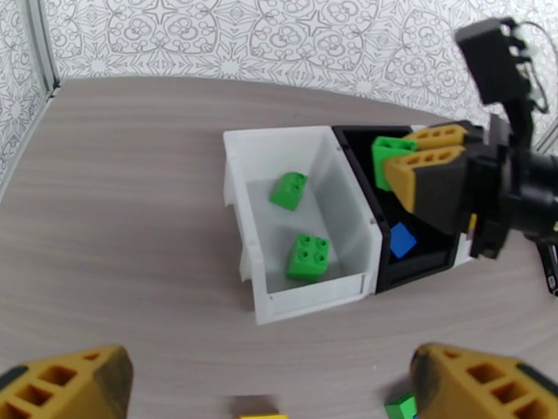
Query: If the goal is to get the green brick at (402,409) farther from the photo's vertical midline, should I tap its left or right side?
Result: Left
Query: Which of the gripper's sides, right or left, faces away from the blue brick at (402,242) from the wrist camera's view?
Result: Left
Query: Suppose the lens is sharp at the distance of the green lego at (287,192). Is the green brick at (402,409) blurry from being in front of the focus or behind the focus?
Result: In front of the focus
Query: From the camera's viewpoint, should the green brick at (402,409) be moved right or left to close the sideways gap to the green lego at (287,192)?
Result: Left
Query: Raising the minimum range of a depth filter until one of the green lego at (287,192) or the green brick at (402,409) is dropped, which goes first?
Result: The green brick
Query: Where would you grab the blue brick at (402,242), its left or right side, to pull it in toward the middle of the image?
Result: Left
